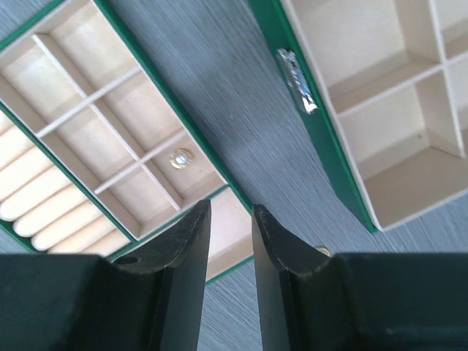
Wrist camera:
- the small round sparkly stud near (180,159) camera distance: 8 inches.
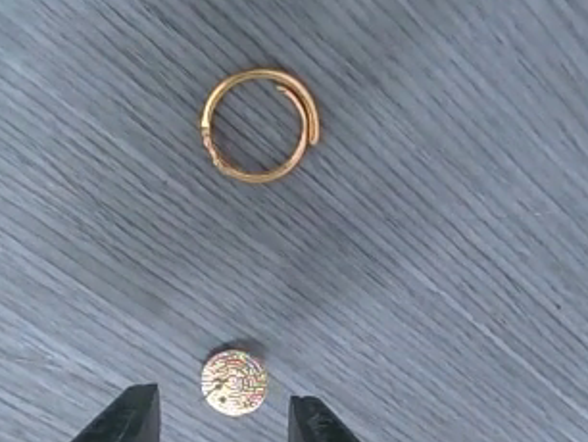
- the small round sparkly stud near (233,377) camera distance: 7 inches.
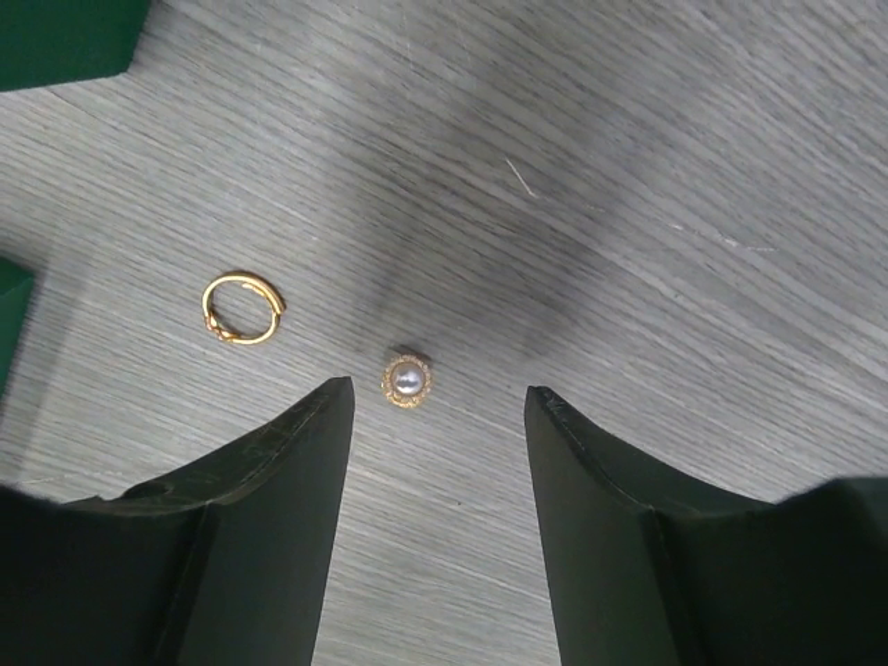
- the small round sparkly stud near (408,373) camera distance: 6 inches.
